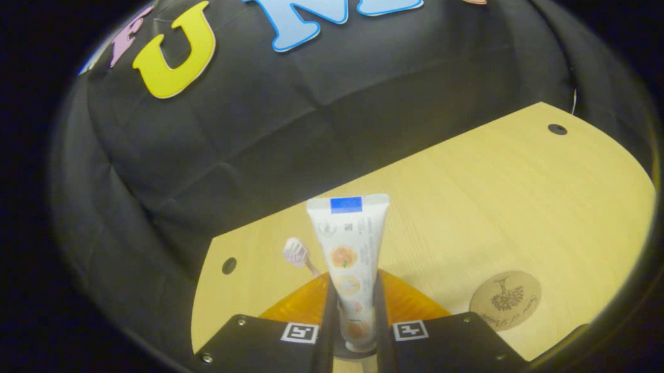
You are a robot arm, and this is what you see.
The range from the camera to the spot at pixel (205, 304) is 34.1 cm.
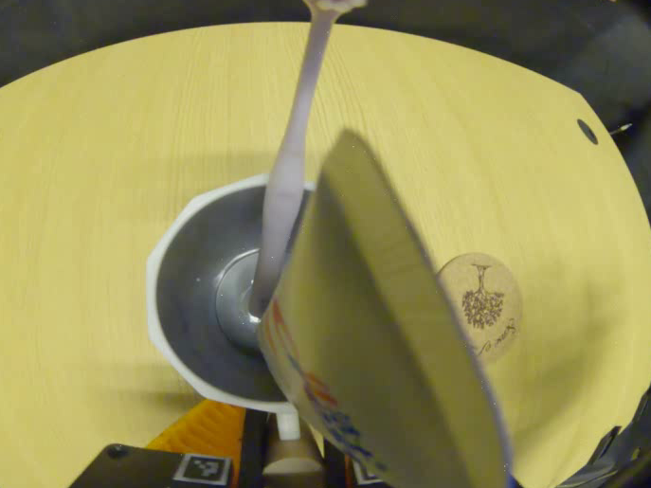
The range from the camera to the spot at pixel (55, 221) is 16.3 cm.
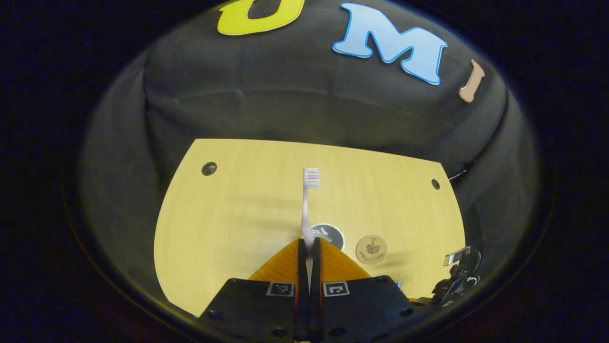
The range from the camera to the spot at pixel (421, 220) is 39.0 cm.
